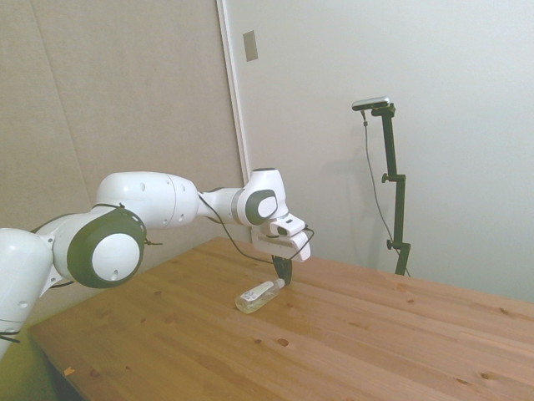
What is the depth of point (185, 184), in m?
0.633
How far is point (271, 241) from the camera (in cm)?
93.7
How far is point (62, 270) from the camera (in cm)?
48.0
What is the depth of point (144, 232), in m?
0.541
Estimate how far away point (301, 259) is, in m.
0.866
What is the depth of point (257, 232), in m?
0.968
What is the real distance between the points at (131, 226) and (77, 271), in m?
0.092
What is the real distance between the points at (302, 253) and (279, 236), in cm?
7.7
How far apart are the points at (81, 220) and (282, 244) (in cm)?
52.8
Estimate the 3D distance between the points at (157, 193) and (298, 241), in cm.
40.6
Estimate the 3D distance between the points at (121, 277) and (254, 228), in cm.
52.3
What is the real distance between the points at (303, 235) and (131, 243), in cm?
48.5
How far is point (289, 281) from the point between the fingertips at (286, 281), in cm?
1.8
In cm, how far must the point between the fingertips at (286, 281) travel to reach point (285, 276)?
3.1
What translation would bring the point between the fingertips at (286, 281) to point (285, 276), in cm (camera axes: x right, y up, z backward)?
-0.4, 2.3, 2.5
